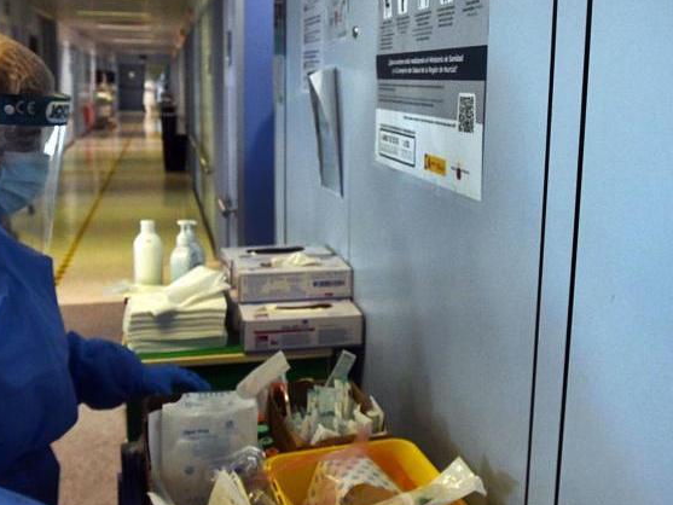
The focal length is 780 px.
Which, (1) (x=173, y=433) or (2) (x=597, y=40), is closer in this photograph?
(2) (x=597, y=40)

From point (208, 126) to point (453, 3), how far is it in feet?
20.6

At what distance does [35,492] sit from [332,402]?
0.57 m

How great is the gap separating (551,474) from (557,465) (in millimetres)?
27

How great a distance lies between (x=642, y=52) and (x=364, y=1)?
3.73ft

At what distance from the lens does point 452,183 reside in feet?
4.44

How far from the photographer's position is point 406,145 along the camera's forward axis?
5.16 feet

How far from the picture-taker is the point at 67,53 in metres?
17.6

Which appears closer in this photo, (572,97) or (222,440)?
(572,97)

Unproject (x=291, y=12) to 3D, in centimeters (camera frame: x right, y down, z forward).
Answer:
(-16, -87, 280)

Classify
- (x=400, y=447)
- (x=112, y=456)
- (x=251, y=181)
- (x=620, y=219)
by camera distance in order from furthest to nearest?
(x=251, y=181) > (x=112, y=456) > (x=400, y=447) > (x=620, y=219)

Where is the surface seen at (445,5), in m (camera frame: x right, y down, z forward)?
(0.19, -0.43, 1.34)

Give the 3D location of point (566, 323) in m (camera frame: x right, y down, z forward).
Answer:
(0.30, 0.09, 1.00)

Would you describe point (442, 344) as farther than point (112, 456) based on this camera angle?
No

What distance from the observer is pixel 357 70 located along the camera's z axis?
1927mm

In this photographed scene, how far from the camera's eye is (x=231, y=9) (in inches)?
171

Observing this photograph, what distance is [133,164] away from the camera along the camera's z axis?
13477 millimetres

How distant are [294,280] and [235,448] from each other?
856 mm

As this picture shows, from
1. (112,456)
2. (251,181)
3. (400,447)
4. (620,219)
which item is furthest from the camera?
(251,181)

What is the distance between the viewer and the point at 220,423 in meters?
1.35

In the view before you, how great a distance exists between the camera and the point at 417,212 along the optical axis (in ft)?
5.19

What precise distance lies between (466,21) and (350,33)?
29.5 inches

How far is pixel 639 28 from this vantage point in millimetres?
793
